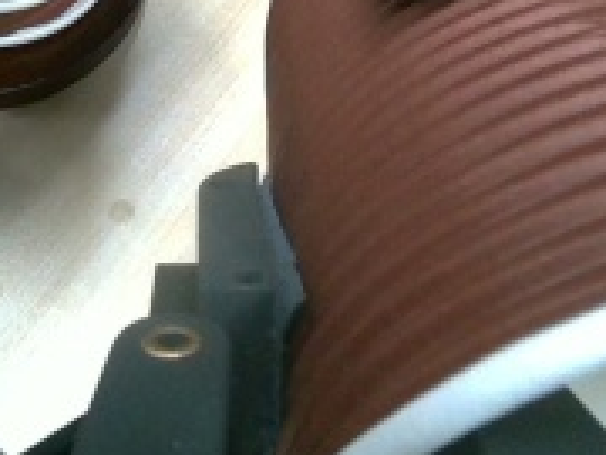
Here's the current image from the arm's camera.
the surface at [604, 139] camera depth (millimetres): 67
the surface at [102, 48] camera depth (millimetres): 188
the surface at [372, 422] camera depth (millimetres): 67
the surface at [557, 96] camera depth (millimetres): 71
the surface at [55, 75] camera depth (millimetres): 179
